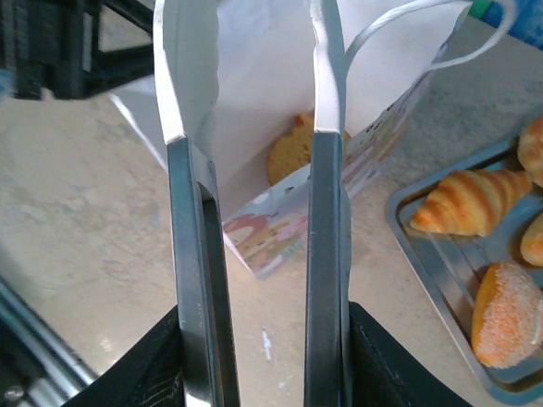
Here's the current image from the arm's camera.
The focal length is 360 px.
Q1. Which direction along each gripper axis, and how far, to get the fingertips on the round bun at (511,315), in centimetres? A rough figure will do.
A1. In the end effector's frame, the offset from the fingertips to the round bun at (511,315) is 25 cm right, 20 cm down and 20 cm forward.

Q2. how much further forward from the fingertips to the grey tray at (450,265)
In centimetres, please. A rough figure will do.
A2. 28 cm in the pointing direction.

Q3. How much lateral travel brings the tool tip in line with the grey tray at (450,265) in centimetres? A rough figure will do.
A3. 22 cm right or so.

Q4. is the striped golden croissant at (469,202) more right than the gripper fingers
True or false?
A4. True.

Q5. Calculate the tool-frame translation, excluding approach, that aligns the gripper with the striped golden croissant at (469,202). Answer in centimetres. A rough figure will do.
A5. It's 23 cm right and 12 cm down in the gripper's frame.

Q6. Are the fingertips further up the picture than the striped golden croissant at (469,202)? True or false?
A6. False.

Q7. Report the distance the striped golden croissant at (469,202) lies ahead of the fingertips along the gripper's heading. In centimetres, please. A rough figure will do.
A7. It's 29 cm.

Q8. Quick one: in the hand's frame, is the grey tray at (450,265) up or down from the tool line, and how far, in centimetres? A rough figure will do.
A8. The up/down move of the end effector in its own frame that lines it up with the grey tray at (450,265) is 20 cm down.

